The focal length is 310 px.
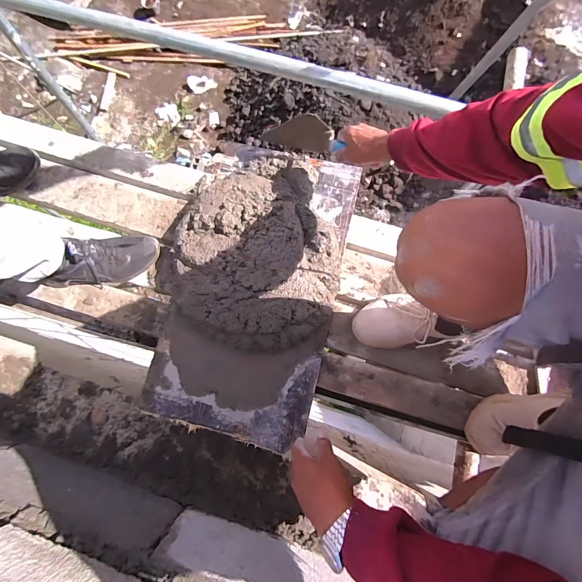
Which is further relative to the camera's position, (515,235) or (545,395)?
(545,395)

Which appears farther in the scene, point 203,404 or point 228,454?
point 228,454

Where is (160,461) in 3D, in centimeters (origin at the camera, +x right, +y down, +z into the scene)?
(-30.4, 39.7, 72.5)

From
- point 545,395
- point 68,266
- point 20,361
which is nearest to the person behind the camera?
point 545,395

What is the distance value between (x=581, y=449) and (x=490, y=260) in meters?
0.305

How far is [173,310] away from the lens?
0.711 meters

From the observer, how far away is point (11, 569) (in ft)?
1.338

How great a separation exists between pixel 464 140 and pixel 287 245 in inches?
13.97

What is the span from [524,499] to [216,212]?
697 millimetres

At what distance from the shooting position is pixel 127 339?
0.761 meters

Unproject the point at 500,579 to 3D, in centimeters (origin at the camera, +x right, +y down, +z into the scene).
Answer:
(19.5, 26.7, 28.9)

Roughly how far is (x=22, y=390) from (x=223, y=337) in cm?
57.0

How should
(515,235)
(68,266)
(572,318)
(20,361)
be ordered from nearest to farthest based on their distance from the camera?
(515,235)
(572,318)
(68,266)
(20,361)

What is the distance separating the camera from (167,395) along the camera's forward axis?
0.671m

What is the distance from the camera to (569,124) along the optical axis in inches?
10.56

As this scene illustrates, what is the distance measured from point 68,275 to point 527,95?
87.3 centimetres

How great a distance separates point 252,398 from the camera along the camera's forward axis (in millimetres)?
663

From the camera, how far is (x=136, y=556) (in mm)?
492

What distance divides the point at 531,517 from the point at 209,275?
1.997 feet

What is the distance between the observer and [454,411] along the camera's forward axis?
66.5cm

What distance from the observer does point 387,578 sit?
0.313 metres

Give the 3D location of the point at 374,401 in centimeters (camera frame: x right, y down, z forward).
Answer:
(18.2, 23.9, 67.5)

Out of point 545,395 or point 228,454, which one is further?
point 228,454
